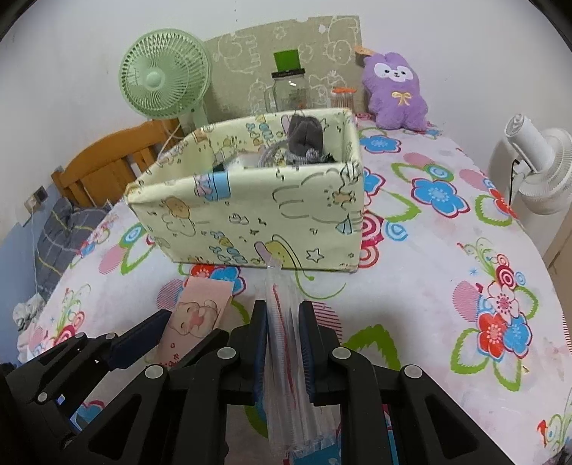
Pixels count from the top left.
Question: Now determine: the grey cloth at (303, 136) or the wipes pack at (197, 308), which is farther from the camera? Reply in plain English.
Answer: Of the grey cloth at (303, 136) and the wipes pack at (197, 308), the one sitting further away is the grey cloth.

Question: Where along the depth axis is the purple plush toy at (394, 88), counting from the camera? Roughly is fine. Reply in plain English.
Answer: The purple plush toy at (394, 88) appears at a camera distance of 15 in.

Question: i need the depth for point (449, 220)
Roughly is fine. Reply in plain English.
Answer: The estimated depth of point (449, 220) from the camera is 8 in.

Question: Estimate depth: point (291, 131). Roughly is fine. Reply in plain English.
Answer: From where the picture was taken, point (291, 131) is about 9 in away.

